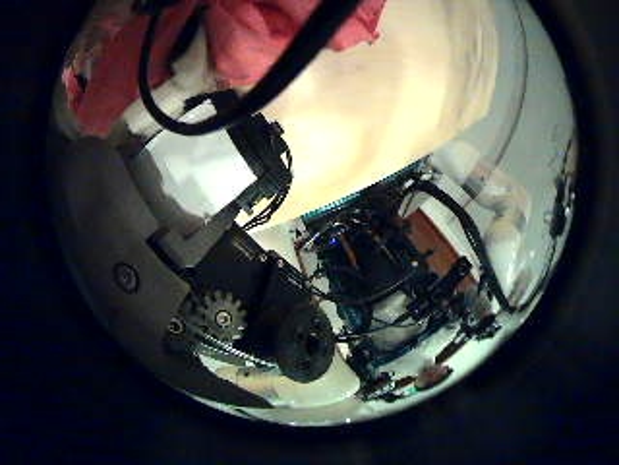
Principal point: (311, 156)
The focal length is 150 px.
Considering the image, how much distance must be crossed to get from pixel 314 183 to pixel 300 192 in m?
0.018

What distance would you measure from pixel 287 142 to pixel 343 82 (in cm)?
6.2

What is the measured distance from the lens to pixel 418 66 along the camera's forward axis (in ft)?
0.364

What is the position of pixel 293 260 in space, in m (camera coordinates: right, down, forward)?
(-0.027, 0.151, 0.185)

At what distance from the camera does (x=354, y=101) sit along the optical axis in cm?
11.2

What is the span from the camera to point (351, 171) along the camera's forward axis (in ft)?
0.533

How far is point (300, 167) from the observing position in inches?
5.22

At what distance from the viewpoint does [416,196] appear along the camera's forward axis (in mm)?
944

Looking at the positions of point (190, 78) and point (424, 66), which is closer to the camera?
point (190, 78)

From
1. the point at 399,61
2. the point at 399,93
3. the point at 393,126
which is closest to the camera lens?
the point at 399,61

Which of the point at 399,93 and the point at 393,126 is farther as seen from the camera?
the point at 393,126

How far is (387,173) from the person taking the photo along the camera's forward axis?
0.652ft

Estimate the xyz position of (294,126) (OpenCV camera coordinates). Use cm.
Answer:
(-1.3, -2.2, 10.7)

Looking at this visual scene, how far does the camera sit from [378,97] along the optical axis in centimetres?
11.8

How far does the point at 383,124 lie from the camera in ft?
0.456

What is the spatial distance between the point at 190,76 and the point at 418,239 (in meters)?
1.747

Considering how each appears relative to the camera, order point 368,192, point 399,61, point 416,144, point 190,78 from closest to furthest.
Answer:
point 190,78, point 399,61, point 416,144, point 368,192

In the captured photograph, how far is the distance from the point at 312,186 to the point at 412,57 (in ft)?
0.547

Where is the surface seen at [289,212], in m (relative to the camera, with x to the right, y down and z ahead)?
(-0.027, 0.065, 0.167)

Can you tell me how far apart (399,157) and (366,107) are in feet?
0.362

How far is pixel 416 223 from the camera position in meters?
1.197

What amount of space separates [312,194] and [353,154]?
63 millimetres

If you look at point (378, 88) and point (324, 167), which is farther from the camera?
point (324, 167)
